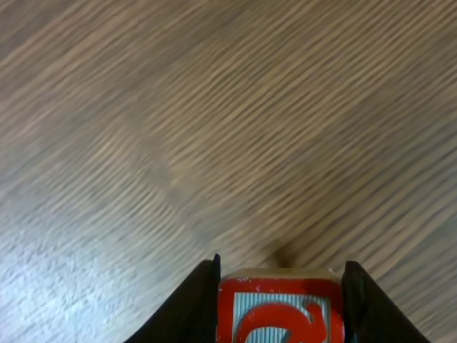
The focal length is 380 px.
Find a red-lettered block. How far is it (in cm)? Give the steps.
Pixel: (278, 303)
Endpoints: (218, 310), (342, 310)
Span in pixels = 342 - 218 = 124 px
Real span ~ 2.7 cm
Depth = focal length * real span / span in pixels = 380 * 2.7 / 124 = 8.3 cm
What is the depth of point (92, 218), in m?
0.134
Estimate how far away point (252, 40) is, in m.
0.132
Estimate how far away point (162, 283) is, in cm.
13.2
